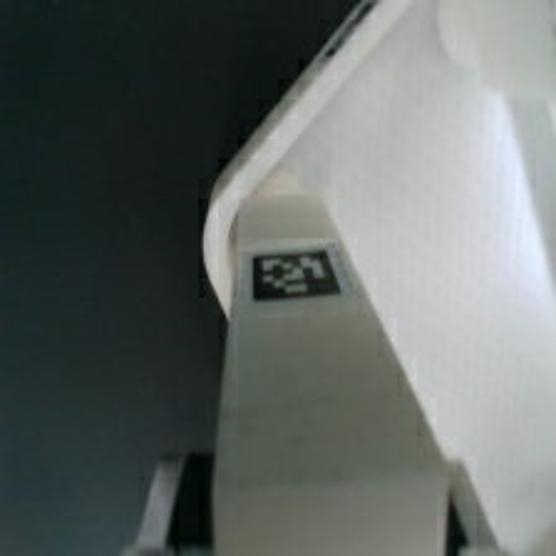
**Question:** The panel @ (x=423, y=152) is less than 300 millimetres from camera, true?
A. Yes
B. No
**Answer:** A

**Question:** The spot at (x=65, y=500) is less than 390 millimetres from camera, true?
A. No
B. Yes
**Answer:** B

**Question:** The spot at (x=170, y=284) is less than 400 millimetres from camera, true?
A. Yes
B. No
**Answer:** A

